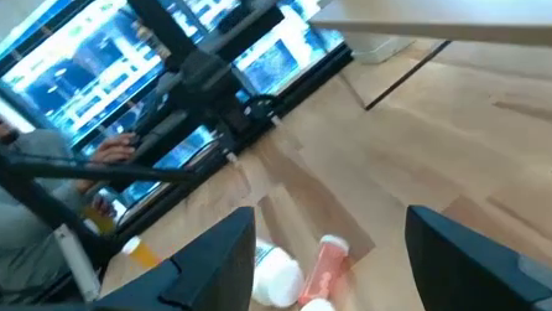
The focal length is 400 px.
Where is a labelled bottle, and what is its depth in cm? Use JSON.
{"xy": [279, 280], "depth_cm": 35.2}
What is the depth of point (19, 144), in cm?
130.5
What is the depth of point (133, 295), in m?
0.06
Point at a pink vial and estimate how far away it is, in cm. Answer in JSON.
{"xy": [333, 245], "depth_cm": 35.7}
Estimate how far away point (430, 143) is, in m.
0.42
